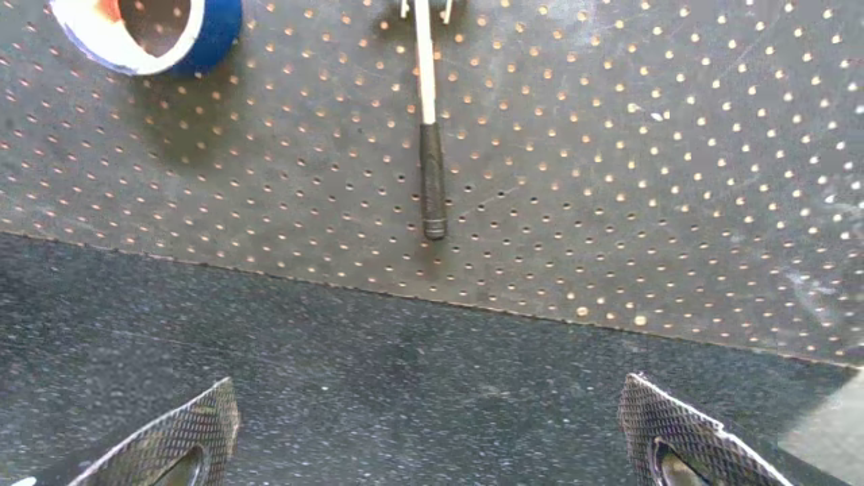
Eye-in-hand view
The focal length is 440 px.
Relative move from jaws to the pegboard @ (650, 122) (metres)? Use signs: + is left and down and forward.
[-0.156, -0.002, 0.257]
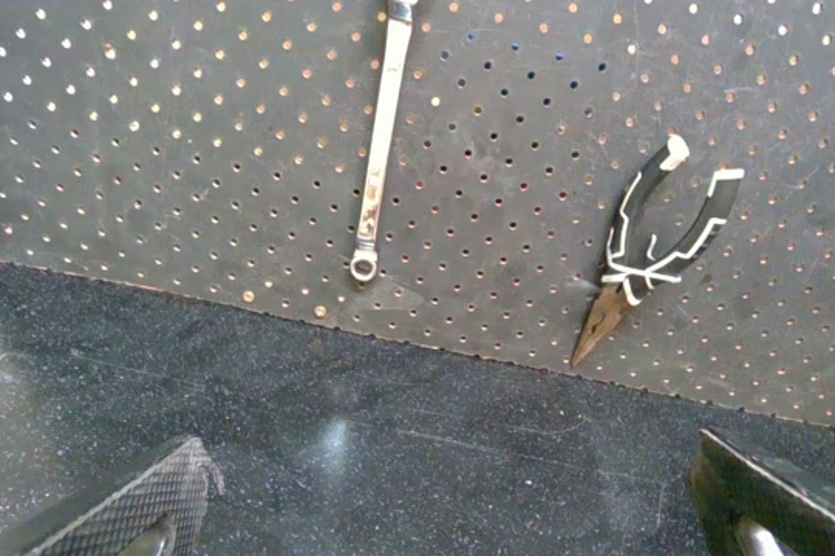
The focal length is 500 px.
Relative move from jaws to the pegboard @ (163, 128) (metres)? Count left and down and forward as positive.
[0.190, -0.019, 0.243]
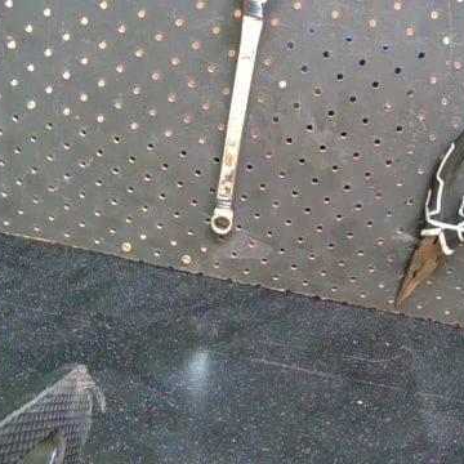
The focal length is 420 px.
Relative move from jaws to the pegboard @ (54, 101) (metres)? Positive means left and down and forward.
[0.189, -0.023, 0.244]
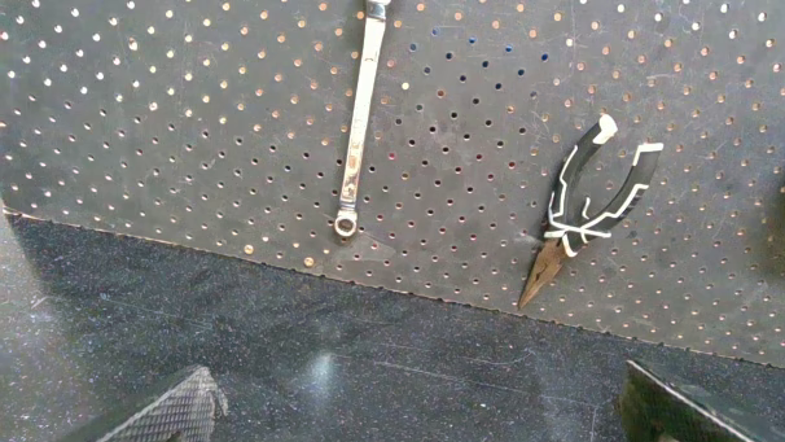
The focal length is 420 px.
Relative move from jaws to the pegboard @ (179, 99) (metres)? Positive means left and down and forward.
[0.186, -0.025, 0.244]
